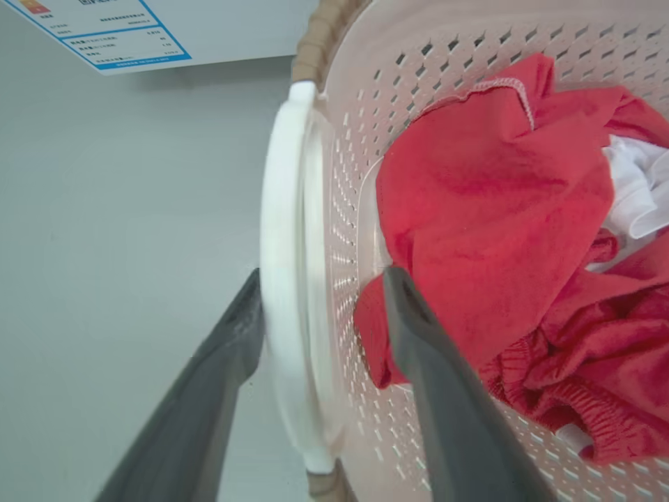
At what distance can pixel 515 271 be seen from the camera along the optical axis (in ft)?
0.52

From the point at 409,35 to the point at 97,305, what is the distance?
0.862ft

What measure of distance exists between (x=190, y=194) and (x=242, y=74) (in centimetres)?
9.9

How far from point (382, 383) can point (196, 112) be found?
9.04 inches

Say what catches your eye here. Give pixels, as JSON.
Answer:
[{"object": "blue-bordered label", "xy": [103, 31]}]

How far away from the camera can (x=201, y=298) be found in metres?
0.24

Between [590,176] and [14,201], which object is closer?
[590,176]

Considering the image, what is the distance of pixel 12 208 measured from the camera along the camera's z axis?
0.25 m

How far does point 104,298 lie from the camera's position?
0.800ft

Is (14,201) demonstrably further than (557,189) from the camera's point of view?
Yes

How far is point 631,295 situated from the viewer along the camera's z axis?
156mm

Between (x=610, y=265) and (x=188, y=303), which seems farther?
(x=188, y=303)

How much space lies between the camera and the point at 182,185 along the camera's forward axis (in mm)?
252

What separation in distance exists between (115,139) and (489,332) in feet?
0.93

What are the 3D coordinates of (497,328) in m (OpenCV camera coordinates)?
(0.075, 0.035, 0.156)

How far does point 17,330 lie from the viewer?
241 millimetres

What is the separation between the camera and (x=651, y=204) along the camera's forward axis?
0.504 ft

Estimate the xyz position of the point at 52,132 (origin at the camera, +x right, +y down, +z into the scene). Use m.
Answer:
(-0.215, -0.091, 0.251)
